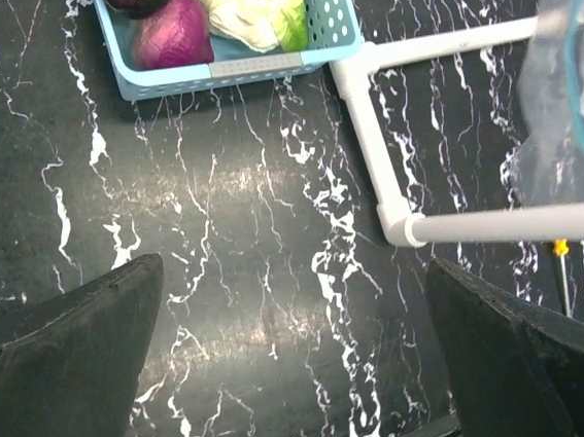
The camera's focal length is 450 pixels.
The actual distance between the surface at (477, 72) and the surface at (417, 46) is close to 119 mm.
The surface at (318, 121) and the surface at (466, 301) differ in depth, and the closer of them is the surface at (466, 301).
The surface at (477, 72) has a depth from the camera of 557 mm.
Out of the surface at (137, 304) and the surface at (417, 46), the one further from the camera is the surface at (417, 46).
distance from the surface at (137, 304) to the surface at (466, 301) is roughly 90 mm
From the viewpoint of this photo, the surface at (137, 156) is 390 mm away.
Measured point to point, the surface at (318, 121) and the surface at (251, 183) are 100 mm apart.
